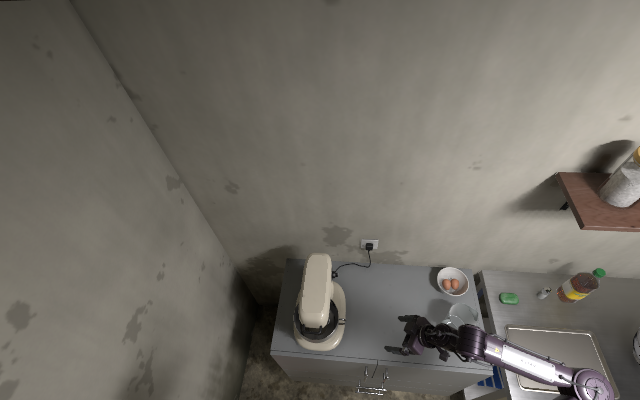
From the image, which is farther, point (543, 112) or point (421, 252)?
point (421, 252)

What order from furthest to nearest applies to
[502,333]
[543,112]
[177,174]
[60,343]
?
[502,333] > [177,174] > [543,112] > [60,343]

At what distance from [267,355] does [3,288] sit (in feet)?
6.17

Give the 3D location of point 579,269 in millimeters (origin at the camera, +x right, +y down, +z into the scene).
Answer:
(1297, 347, 1579)

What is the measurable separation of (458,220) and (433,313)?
50.9cm

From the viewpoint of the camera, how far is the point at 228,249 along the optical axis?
5.827ft

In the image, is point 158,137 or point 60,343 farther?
point 158,137

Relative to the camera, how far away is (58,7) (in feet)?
2.48

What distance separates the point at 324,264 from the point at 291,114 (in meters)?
0.67

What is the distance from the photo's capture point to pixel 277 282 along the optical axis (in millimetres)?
2089

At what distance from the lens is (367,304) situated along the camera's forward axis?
159.4cm

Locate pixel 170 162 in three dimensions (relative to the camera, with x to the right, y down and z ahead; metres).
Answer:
(-0.583, -0.146, 1.231)

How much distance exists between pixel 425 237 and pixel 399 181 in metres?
0.43

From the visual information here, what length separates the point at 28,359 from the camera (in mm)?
715

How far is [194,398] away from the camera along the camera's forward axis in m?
1.50

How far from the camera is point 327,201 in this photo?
4.373ft

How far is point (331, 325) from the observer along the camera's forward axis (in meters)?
1.48

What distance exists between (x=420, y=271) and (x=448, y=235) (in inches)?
12.79

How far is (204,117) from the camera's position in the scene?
1.03 metres

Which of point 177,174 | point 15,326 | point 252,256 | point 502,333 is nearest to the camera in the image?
point 15,326

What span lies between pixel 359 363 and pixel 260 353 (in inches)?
42.87

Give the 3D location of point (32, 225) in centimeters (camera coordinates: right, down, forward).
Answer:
(-64.9, 5.8, 71.3)

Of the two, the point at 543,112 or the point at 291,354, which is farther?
the point at 291,354
